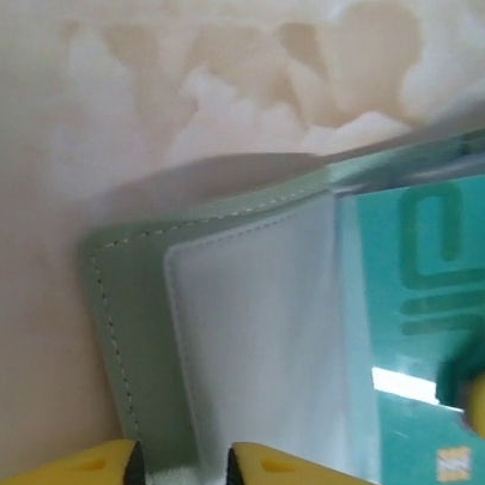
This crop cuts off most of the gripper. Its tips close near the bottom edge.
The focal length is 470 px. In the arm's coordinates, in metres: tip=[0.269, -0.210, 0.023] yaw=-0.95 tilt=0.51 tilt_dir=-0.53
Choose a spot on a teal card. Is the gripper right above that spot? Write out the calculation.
Teal card: pixel (477, 276)
Where the gripper would land: (165, 439)
Error right in the picture ≈ 0.075 m
Error up in the picture ≈ 0.033 m
Picture right, in the arm's axes = (cos(yaw), sin(yaw)) = (cos(-0.95), sin(-0.95)) = (0.582, -0.813)
Picture up, in the arm's axes = (-sin(yaw), cos(yaw)) = (0.813, 0.582)
Move = error right × picture right + error up × picture up = 0.075 × (0.582, -0.813) + 0.033 × (0.813, 0.582) = (0.070, -0.042) m
Target = tip + move = (0.269, -0.210) + (0.070, -0.042) = (0.339, -0.252) m
Length of the move = √(0.070² + (-0.042)²) = 0.082 m
Lined up (within 0.02 m)? 0.082 ≥ 0.02, so no
